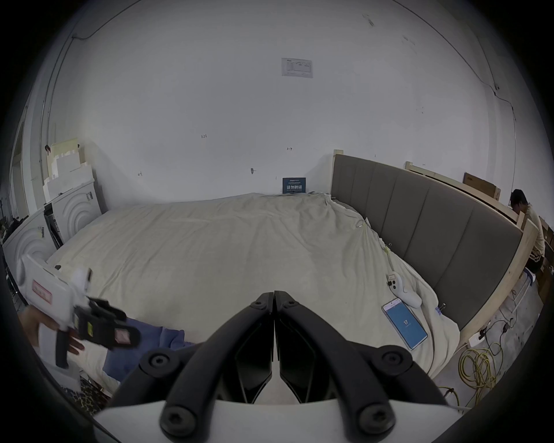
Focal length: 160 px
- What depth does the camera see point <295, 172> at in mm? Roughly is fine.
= 1183
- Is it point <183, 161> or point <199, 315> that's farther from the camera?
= point <183, 161>
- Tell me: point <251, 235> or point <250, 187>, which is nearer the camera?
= point <251, 235>
